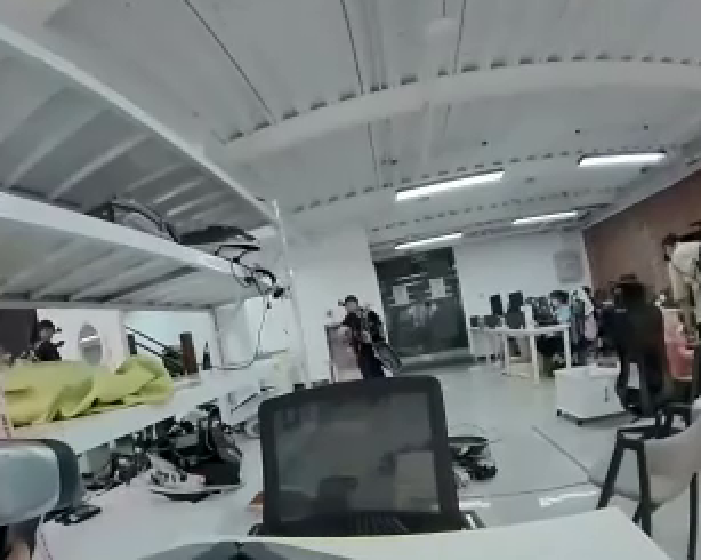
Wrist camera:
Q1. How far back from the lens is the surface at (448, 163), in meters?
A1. 4.641 meters

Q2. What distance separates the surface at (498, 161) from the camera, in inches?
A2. 187.0 inches

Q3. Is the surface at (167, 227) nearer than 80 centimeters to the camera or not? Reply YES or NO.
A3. NO

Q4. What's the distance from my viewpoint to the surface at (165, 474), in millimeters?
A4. 938 millimeters

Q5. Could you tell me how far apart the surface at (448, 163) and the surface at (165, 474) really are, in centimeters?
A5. 468.2 centimeters

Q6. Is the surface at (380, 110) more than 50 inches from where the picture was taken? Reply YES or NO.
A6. YES

